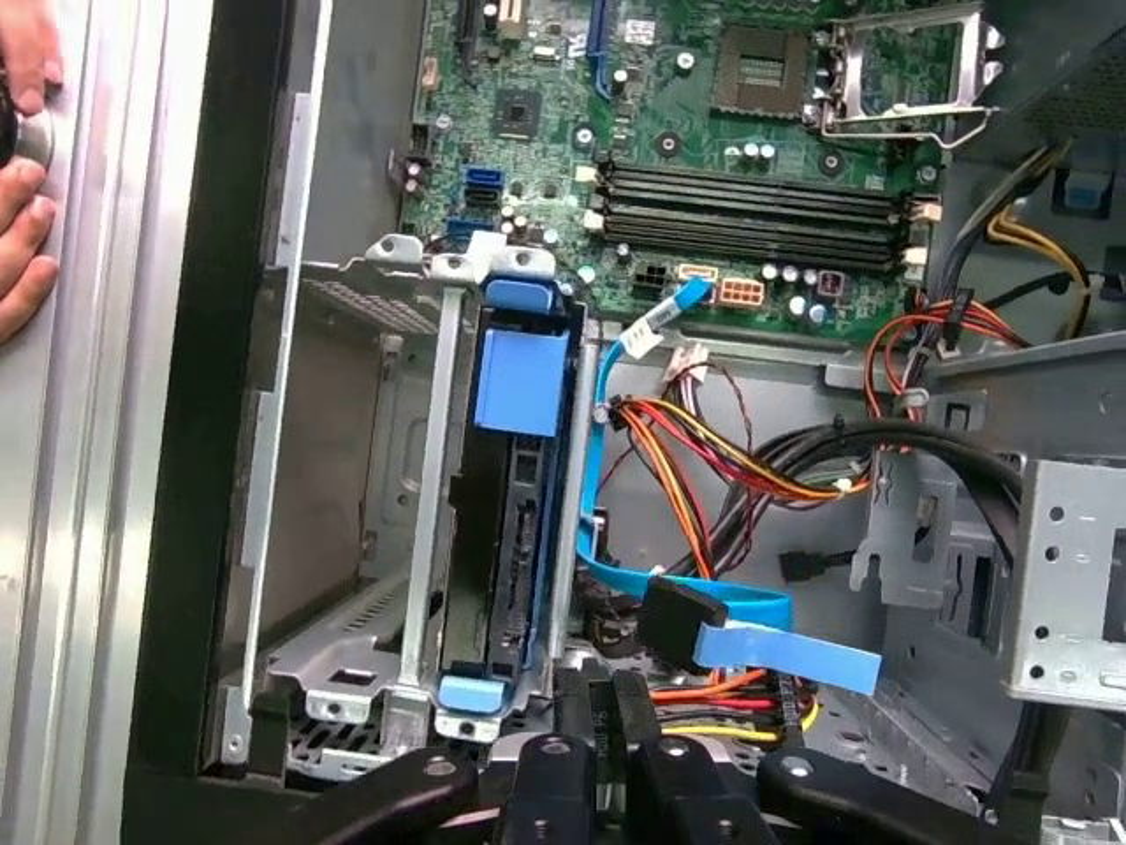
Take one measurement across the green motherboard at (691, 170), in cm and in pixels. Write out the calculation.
True span ≈ 24.1 cm
Edges: (410, 170), (938, 170)
Span in the image = 938 - 410 = 528 px
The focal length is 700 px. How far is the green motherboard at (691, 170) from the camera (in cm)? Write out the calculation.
Distance = focal length * true span / span in the image = 700 * 24.1 / 528 = 32.0 cm
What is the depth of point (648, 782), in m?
0.101
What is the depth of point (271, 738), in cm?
17.5
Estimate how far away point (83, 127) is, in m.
0.353
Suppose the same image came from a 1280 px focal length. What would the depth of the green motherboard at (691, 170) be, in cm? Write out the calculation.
Distance = focal length * true span / span in the image = 1280 * 24.1 / 528 = 58.4 cm
